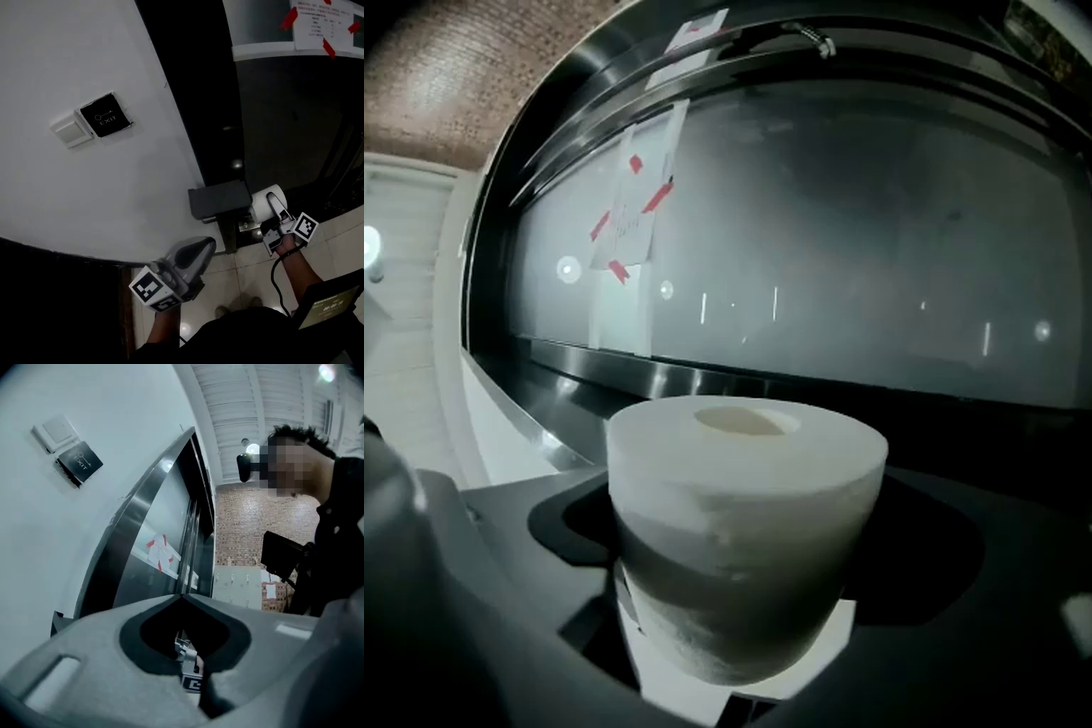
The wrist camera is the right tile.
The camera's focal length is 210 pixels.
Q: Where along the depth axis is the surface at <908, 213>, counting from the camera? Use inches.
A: 9.2 inches from the camera.
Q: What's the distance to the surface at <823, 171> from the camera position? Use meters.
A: I'd say 0.278 meters.
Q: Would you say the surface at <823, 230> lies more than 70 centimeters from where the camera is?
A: No.
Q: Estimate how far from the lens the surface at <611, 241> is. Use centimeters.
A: Looks like 49.9 centimeters.
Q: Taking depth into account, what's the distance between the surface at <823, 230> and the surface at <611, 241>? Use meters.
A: It comes to 0.522 meters.
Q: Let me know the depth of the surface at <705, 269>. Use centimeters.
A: It's roughly 39.6 centimeters from the lens.
